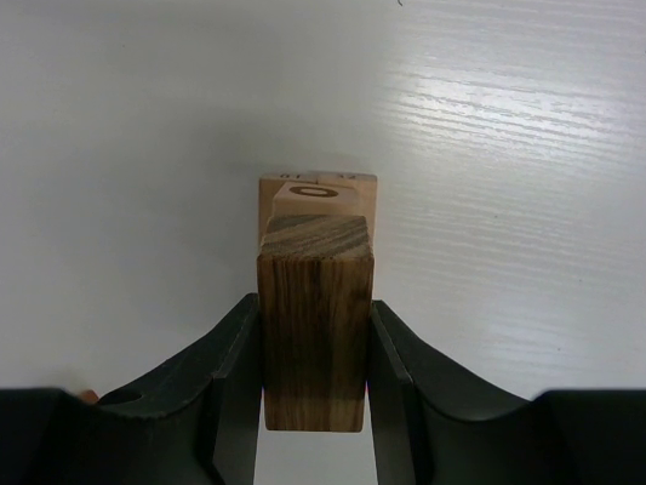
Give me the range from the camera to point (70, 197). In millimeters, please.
219 mm

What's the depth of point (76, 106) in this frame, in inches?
8.1 in

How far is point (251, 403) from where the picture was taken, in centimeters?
11.1 cm

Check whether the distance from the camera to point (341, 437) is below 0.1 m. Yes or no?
no

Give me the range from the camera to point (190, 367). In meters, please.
0.088 m

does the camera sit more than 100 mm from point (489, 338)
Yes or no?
yes

